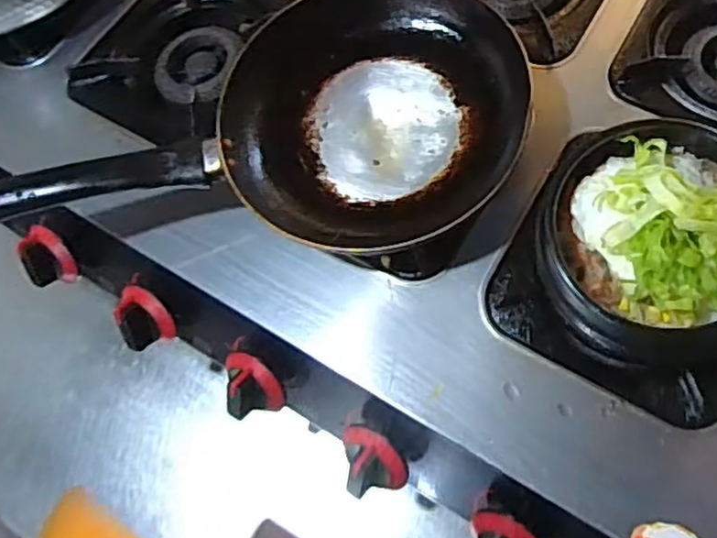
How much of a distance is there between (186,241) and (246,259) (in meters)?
0.052

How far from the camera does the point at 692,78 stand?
0.530 meters

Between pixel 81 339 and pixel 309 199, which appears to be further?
pixel 81 339

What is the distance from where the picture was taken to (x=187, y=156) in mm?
516

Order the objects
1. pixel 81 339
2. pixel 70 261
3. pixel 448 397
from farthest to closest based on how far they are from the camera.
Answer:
pixel 81 339, pixel 70 261, pixel 448 397

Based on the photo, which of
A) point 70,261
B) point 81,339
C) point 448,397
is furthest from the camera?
point 81,339

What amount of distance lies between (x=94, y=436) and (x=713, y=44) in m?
0.666

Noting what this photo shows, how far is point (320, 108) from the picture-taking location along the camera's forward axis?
55.2 cm

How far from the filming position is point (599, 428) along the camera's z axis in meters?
0.456

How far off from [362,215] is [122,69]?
0.956 ft

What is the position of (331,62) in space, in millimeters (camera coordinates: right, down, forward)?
(-22, -176, 562)

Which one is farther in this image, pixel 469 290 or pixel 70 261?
pixel 70 261

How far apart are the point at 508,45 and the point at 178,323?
352 millimetres

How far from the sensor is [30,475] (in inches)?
27.40

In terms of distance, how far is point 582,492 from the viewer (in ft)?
1.468

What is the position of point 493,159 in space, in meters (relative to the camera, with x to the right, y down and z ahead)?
(0.104, -0.084, 0.499)

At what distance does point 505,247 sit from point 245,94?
0.238m

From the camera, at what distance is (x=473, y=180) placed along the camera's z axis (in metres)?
0.504

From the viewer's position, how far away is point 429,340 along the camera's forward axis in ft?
1.649

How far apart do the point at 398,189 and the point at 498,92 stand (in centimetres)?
10.9

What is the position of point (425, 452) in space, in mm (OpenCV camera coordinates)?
(54, 132, 524)

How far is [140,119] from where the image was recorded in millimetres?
652

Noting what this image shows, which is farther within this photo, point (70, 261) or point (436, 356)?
point (70, 261)
